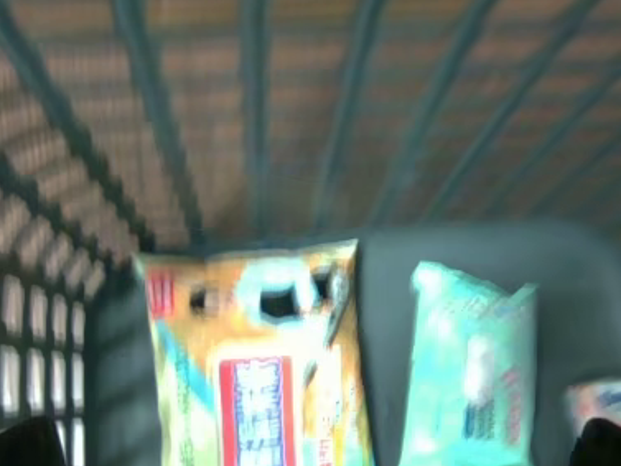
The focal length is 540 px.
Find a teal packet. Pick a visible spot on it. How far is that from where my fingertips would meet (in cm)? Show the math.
Where the fingertips would meet: at (308, 450), depth ≈ 9.5 cm
Teal packet: at (471, 381), depth ≈ 32.0 cm
Forward = object depth − fingertip depth = 32.0 − 9.5 = 22.5 cm
Right of the fingertips ≈ 9.6 cm
Down from the fingertips ≈ 3.8 cm
Straight-line distance = √(forward² + right² + down²) = √(22.5² + 9.6² + 3.8²) = 24.8 cm
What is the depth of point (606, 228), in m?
0.358
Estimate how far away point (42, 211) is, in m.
0.236
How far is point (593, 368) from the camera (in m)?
0.351
